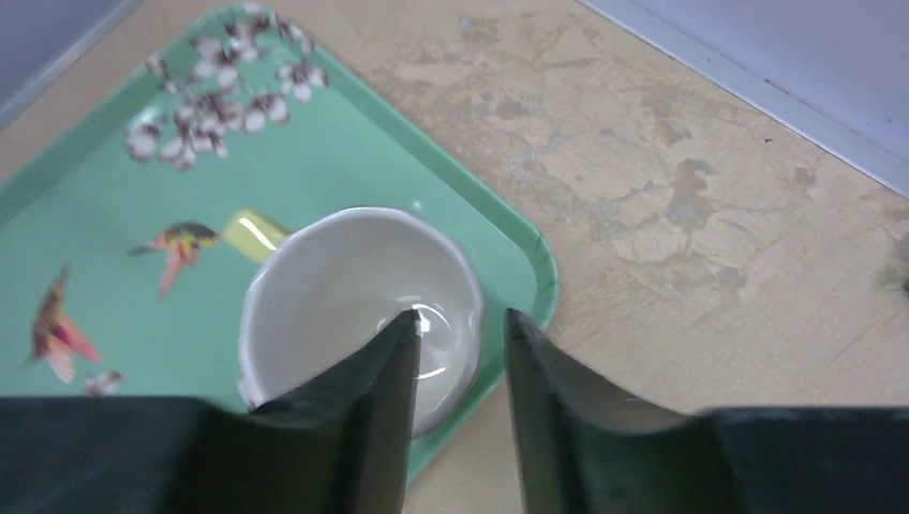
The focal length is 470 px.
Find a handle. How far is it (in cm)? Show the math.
Position in the image: (254, 232)
Edge pixels: (242, 252), (266, 217)
Size in the image = sqrt((266 - 242)^2 + (252 - 217)^2) = 42 px
True size: about 2.6 cm
Distance from the camera = focal length * true size / size in the image = 470 * 2.6 / 42 = 29.1 cm
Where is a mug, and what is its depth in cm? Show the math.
Position in the image: (364, 267)
Edge pixels: (241, 325), (481, 320)
Size in the image = sqrt((481 - 241)^2 + (325 - 320)^2) = 240 px
True size: about 8.2 cm
Distance from the camera = focal length * true size / size in the image = 470 * 8.2 / 240 = 16.1 cm
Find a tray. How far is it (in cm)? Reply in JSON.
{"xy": [329, 154], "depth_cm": 29.8}
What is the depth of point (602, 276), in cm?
27.1
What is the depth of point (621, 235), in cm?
27.7
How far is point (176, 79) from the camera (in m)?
0.320
